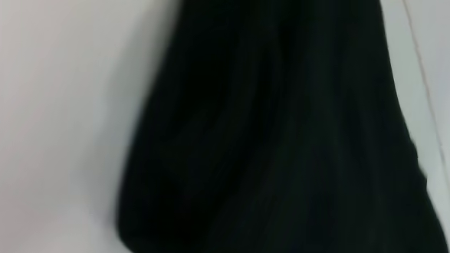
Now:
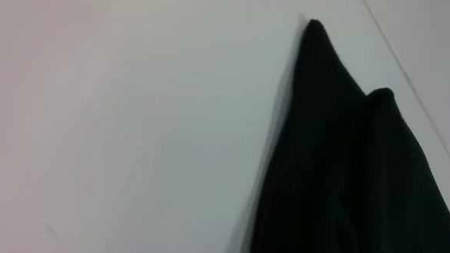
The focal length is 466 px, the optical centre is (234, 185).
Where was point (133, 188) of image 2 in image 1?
out of view
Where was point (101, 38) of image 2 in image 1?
out of view
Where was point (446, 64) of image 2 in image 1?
out of view
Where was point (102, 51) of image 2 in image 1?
out of view
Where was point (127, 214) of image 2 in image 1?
out of view
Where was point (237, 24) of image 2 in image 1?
out of view
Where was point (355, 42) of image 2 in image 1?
out of view
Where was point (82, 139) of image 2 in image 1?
out of view
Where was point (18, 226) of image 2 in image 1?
out of view
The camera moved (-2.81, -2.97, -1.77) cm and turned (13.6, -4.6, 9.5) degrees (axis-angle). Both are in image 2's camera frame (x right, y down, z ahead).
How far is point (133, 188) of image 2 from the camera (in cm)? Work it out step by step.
In image 1: out of view, so can't triangulate
Depth: about 15.2 cm
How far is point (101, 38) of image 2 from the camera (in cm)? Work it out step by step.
In image 1: out of view, so can't triangulate
Depth: about 15.2 cm
